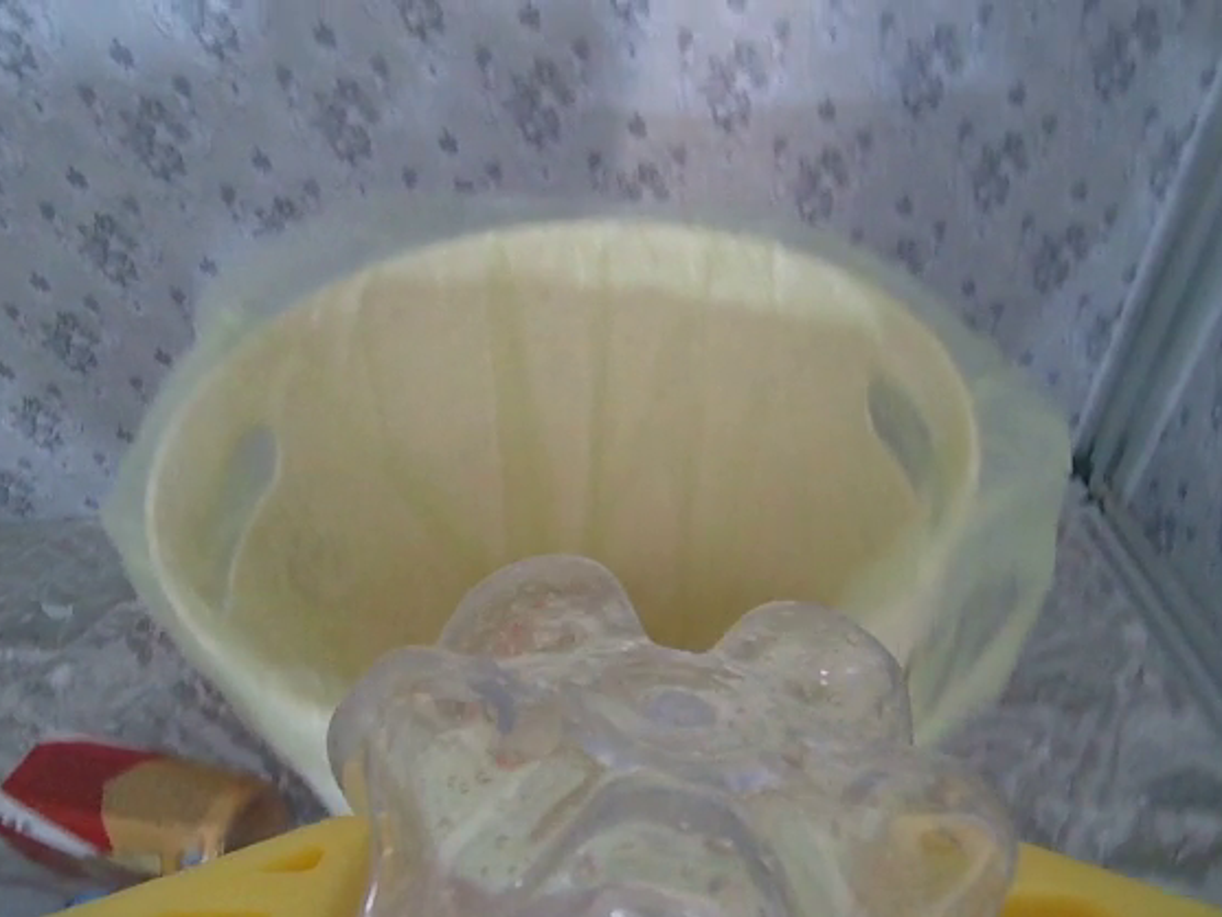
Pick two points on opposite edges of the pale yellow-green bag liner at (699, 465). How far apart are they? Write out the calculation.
True size: about 28.1 cm
Opposite edges: (112, 533), (1062, 424)
Size in pixels = sqrt((1062 - 112)^2 + (533 - 424)^2) = 956 px
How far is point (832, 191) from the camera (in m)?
0.555
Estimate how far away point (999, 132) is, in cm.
53.4
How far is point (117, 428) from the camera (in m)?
0.655
